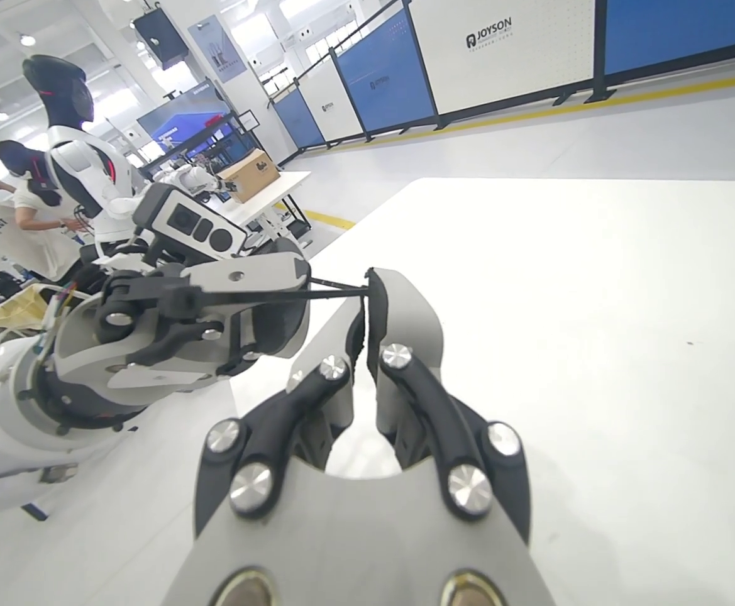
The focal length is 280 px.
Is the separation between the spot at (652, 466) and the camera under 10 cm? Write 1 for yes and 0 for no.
0
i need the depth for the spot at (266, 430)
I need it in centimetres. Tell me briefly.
The spot at (266, 430) sits 7.1 cm from the camera.
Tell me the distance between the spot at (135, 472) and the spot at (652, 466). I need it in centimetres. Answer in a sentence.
The straight-line distance between the spot at (135, 472) and the spot at (652, 466) is 206.1 cm.
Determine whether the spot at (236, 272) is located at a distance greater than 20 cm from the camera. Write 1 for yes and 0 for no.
0
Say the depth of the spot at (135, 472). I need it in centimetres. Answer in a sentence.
In this image, the depth of the spot at (135, 472) is roughly 154.7 cm.
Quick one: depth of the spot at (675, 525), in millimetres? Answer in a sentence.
The camera is separated from the spot at (675, 525) by 159 mm.
